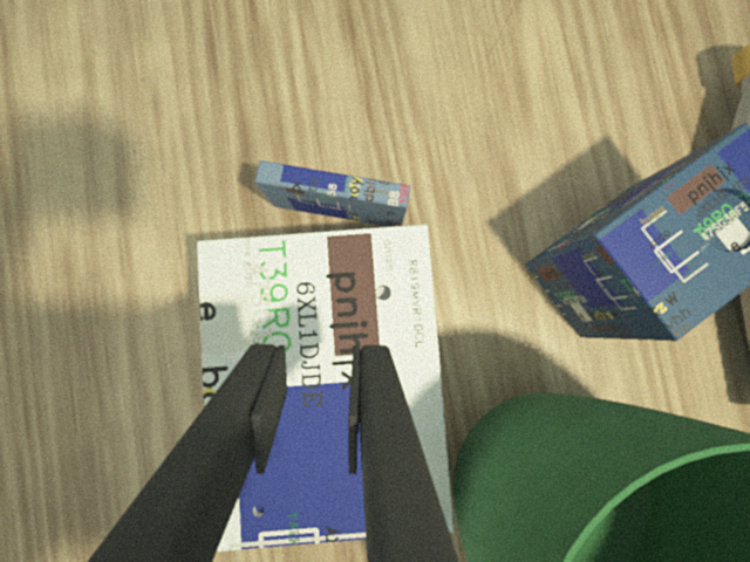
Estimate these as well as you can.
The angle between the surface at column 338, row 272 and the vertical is 90°.
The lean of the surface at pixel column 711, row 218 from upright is 90°.
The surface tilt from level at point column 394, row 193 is 0°.
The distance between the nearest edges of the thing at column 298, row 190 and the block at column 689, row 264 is 0.066 m.
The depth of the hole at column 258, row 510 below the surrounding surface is 0.004 m.
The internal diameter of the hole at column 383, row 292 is 0.007 m.
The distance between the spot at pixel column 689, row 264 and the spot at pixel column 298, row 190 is 0.153 m.
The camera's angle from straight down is 6°.
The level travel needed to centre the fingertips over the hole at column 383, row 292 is 0.033 m.
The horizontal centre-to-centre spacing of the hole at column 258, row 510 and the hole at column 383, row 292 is 0.100 m.
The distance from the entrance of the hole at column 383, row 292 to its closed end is 0.009 m.
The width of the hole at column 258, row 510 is 0.005 m.
